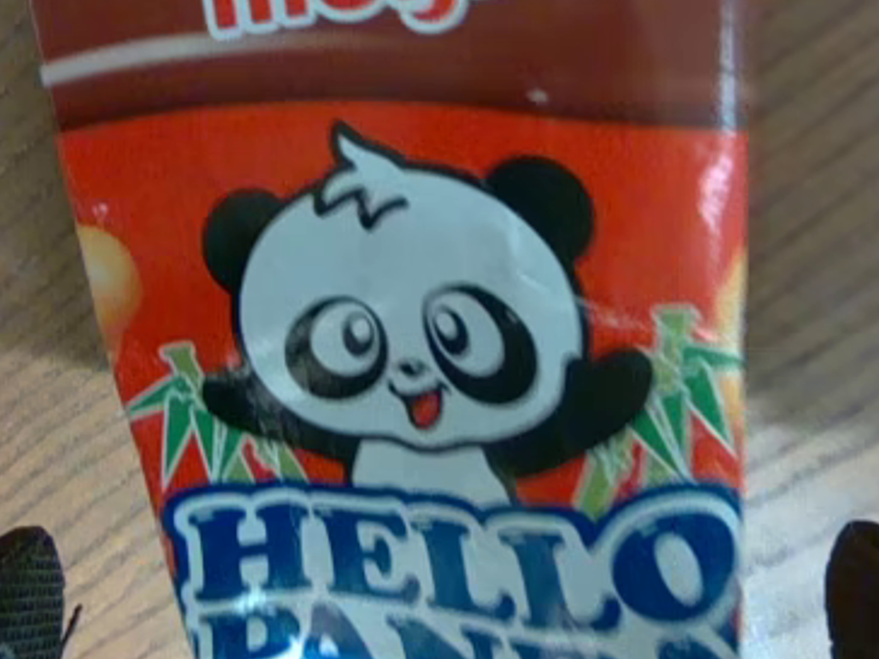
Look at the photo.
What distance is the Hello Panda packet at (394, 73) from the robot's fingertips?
approx 6.3 cm

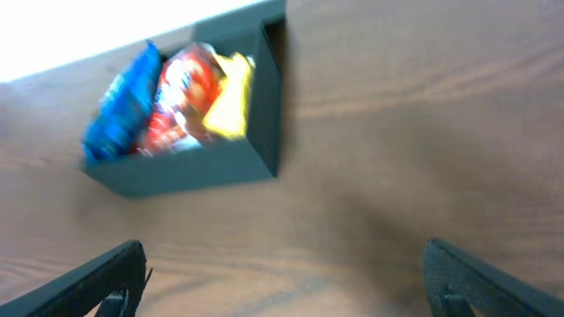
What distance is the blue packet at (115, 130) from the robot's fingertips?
approx 27.4 cm

